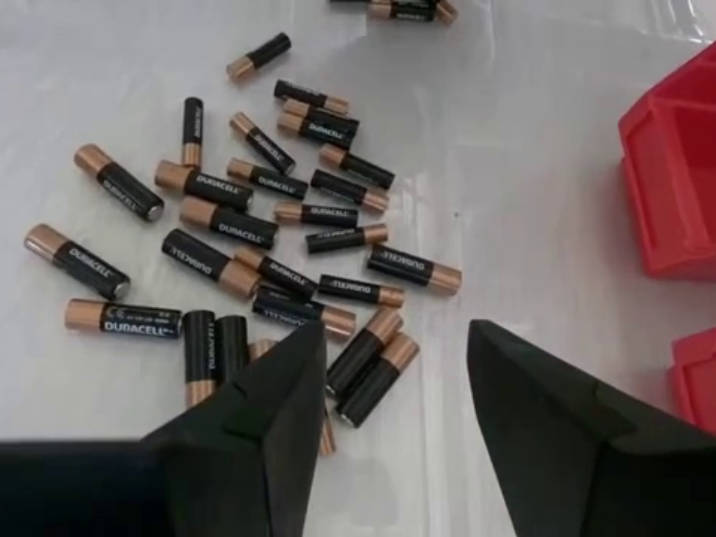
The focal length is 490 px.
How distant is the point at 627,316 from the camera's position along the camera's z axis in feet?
0.891

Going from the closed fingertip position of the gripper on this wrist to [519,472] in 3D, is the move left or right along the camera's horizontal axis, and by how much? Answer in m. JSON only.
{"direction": "right", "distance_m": 0.018}

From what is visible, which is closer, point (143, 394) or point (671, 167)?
point (143, 394)

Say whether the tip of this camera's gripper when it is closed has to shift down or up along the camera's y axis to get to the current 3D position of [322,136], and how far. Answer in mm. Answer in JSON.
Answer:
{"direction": "up", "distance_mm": 92}

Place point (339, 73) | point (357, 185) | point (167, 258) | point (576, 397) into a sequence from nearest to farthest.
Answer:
point (576, 397)
point (167, 258)
point (357, 185)
point (339, 73)

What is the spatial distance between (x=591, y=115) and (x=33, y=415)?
0.358 metres

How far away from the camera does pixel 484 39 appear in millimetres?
330

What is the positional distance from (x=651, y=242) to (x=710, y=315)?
0.227 ft

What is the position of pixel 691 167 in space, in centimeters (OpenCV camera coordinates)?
(21.7, -6.6, 31.3)

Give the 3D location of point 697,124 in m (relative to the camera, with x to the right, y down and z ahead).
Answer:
(0.197, -0.083, 0.279)

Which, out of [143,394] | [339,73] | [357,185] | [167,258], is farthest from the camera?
[339,73]

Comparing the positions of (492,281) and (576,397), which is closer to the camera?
(576,397)

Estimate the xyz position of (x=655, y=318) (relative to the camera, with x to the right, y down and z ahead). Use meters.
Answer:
(0.169, 0.028, 0.274)

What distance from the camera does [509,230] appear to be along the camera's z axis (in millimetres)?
278

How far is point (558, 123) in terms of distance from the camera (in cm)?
31.5

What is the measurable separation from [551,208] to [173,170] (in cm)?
21.4

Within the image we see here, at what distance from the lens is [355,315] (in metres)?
0.235

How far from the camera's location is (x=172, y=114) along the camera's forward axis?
267 mm

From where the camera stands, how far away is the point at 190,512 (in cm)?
3.8

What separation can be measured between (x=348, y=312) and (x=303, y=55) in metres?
0.169

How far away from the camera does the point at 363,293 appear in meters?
0.240

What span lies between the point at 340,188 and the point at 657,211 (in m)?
0.169

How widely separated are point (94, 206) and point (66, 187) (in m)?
0.018

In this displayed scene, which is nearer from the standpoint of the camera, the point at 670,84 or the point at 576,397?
the point at 576,397

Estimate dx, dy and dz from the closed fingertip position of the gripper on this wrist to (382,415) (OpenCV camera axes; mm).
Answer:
(2, 52, 120)

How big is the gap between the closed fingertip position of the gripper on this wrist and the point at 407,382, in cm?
13.4

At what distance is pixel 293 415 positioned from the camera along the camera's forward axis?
72 millimetres
